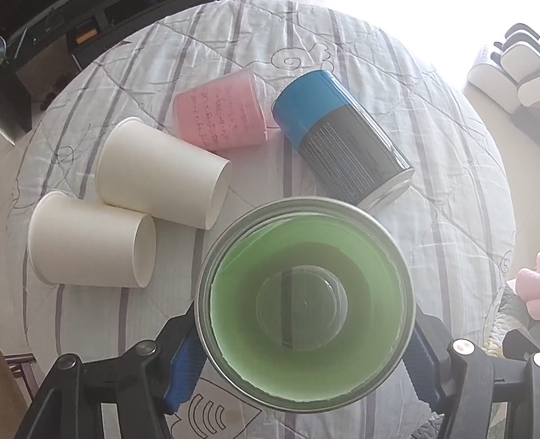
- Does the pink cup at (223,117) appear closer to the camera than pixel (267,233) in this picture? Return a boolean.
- False
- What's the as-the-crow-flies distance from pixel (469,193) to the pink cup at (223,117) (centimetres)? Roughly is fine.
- Around 23 cm.
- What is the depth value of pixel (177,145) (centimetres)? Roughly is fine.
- Looks like 19 cm.
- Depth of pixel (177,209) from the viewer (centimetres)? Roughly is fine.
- Its depth is about 19 cm.
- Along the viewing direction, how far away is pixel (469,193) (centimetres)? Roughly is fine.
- I'd say 23 cm.
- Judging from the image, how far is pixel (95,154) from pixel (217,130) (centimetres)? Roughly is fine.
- Close to 14 cm.
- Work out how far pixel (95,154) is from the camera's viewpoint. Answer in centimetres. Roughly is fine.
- 25 cm.
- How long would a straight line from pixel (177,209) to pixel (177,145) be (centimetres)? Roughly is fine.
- roughly 4 cm
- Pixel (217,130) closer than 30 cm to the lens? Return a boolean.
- True
